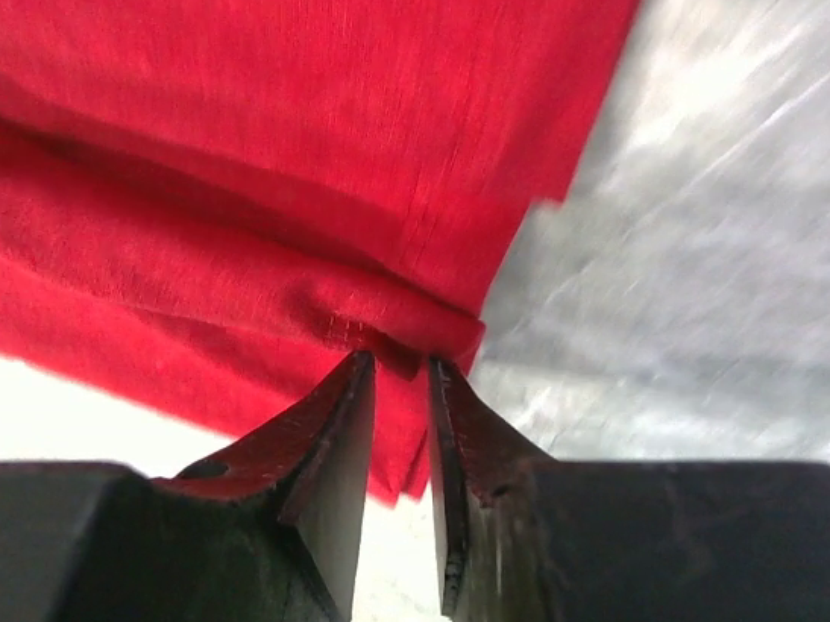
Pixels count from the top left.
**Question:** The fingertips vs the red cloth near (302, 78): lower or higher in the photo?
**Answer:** lower

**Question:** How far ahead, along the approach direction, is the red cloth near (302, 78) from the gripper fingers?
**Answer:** 2.9 cm

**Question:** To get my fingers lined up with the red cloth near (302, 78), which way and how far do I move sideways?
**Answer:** 1.9 cm left

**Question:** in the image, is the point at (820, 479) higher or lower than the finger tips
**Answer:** lower

